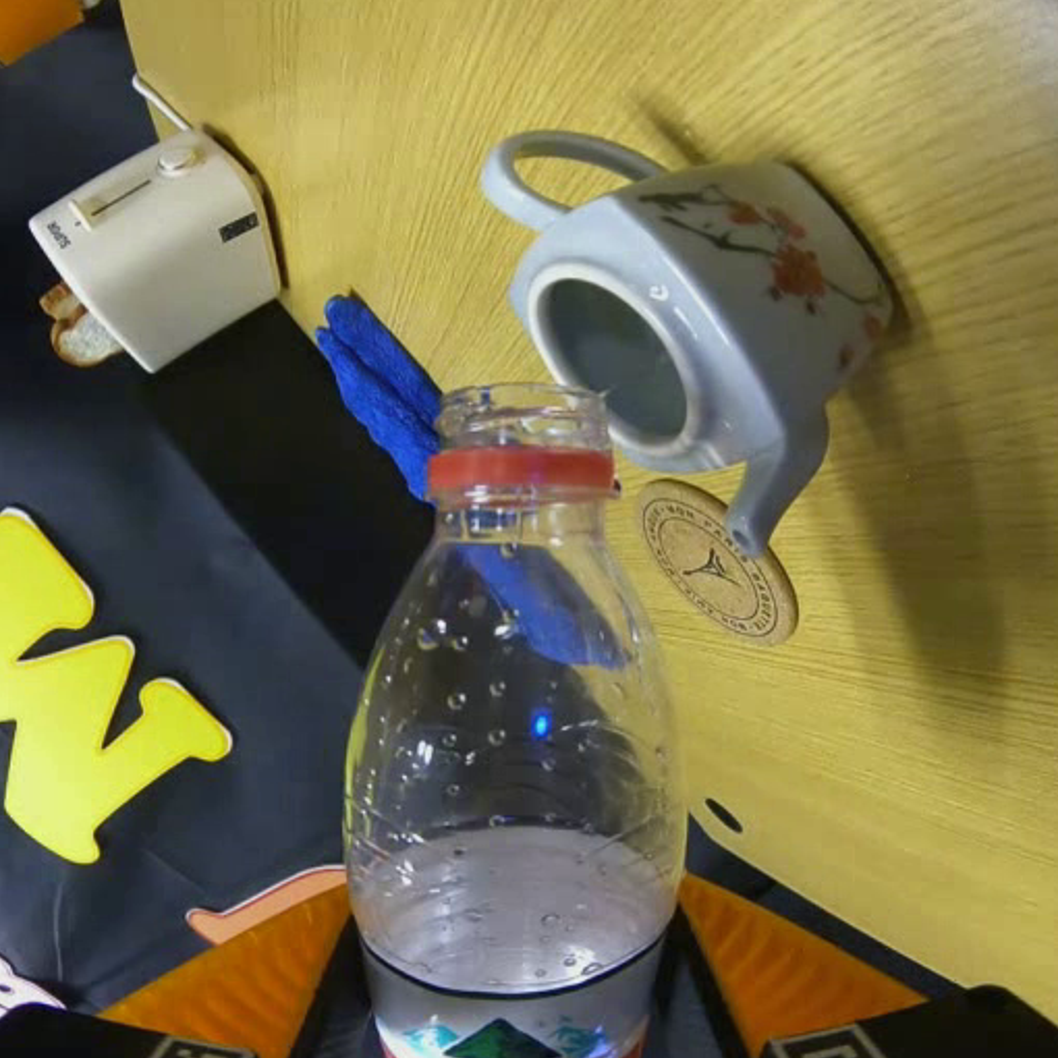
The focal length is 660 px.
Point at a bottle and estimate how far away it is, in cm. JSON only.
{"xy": [517, 820], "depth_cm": 8.9}
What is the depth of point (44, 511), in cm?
52.3
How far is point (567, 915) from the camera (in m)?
0.089
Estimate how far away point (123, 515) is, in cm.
55.0
